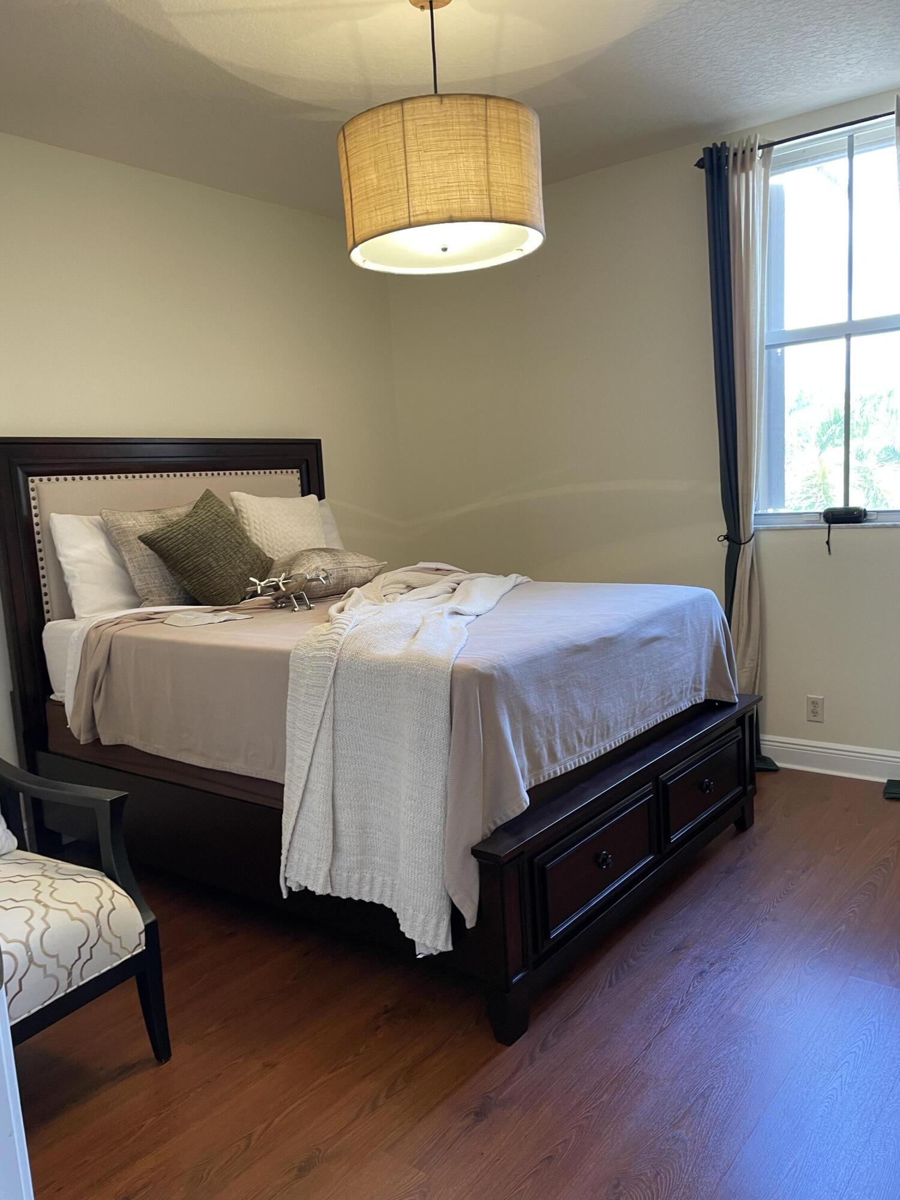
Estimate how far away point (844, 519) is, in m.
3.730
